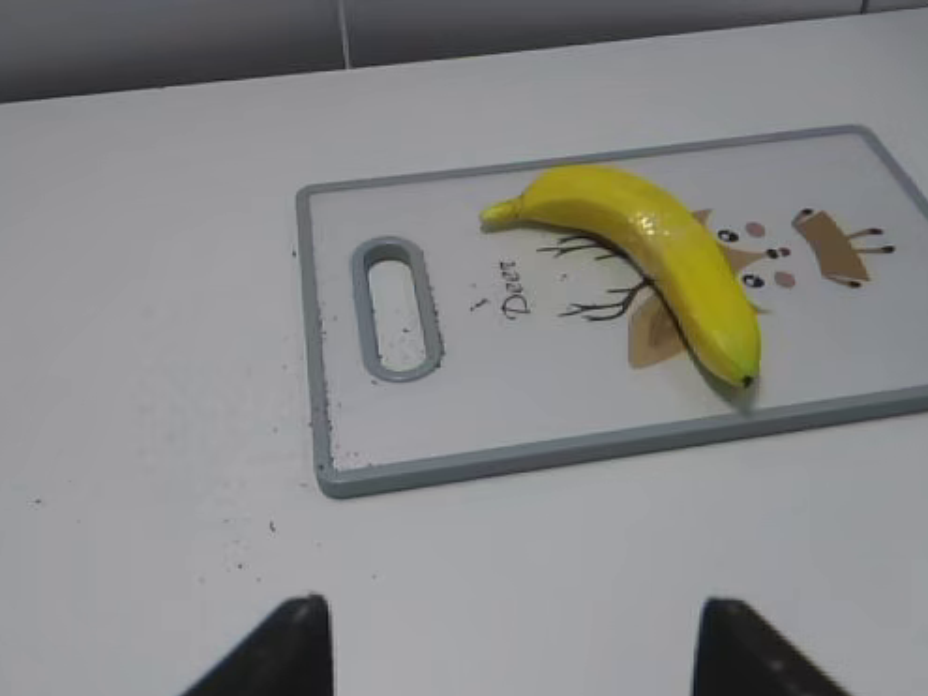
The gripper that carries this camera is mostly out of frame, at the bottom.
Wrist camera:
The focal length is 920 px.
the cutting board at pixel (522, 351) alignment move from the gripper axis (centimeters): right 0.9, then down 5.6
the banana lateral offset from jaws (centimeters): right 5.8
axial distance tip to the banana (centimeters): 39.9
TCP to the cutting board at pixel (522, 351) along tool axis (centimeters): 34.6
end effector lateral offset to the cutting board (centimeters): right 0.9
